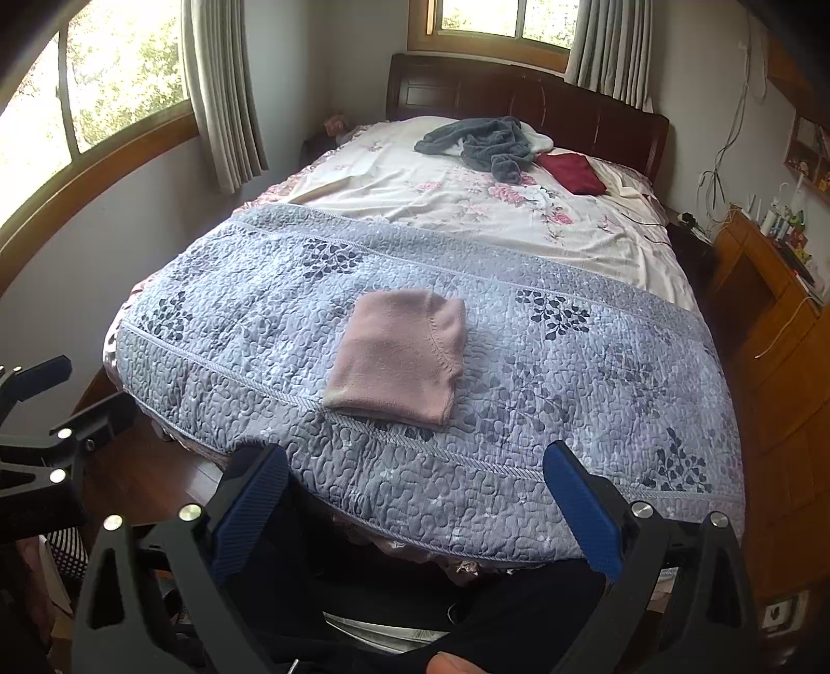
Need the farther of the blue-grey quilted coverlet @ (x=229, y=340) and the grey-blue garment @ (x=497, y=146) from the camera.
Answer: grey-blue garment
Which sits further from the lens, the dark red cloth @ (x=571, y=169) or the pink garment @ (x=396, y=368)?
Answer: dark red cloth
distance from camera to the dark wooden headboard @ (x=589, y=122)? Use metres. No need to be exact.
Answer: 1.3
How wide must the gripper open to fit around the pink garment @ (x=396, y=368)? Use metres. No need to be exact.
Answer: 0.2
